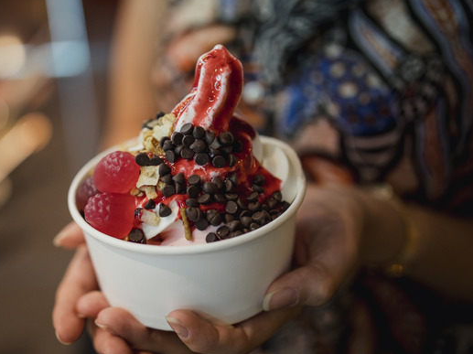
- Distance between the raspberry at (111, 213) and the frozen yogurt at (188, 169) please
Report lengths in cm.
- 4.5 centimeters
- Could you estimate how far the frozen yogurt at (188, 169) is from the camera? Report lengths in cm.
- 35.0 centimeters
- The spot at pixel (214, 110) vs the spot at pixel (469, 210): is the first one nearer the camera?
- yes
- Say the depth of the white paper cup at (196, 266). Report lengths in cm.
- 33.1 centimeters
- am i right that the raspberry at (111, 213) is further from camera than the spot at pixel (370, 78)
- no
